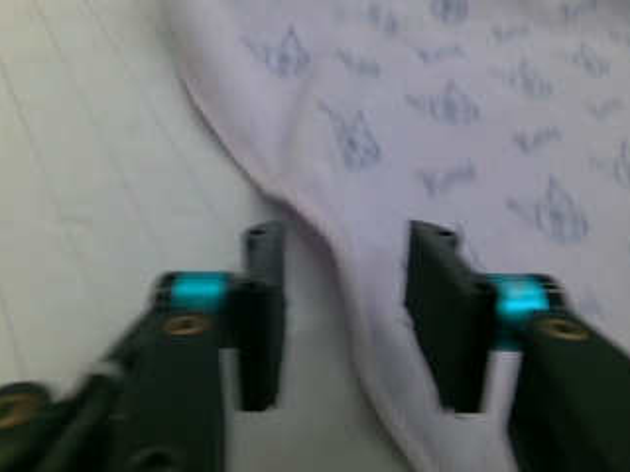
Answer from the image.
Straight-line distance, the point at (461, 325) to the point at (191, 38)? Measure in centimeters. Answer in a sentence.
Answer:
Between the point at (461, 325) and the point at (191, 38), the distance is 14.6 cm.
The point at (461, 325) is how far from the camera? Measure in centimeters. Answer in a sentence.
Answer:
From the lens, the point at (461, 325) is about 7.4 cm away.
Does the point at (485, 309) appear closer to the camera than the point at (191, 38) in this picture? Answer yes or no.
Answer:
yes
